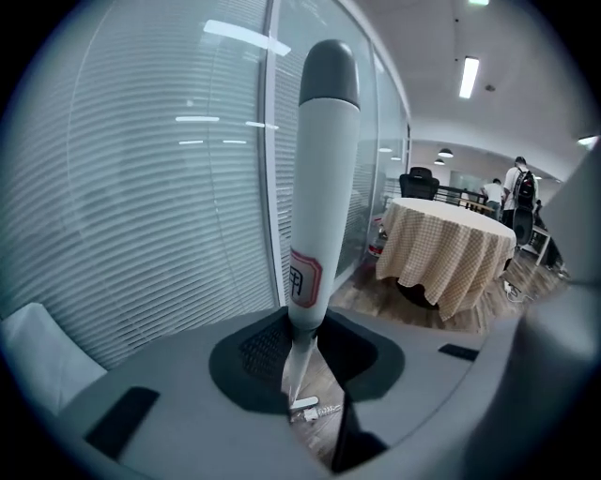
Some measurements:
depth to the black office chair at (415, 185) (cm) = 149.9
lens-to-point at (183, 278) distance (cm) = 32.9
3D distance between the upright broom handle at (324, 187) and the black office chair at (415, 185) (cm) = 215.3
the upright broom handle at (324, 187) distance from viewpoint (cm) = 4.9
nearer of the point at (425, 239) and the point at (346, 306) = point at (425, 239)
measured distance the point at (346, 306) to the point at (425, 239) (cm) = 72.0
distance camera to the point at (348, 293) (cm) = 111.9
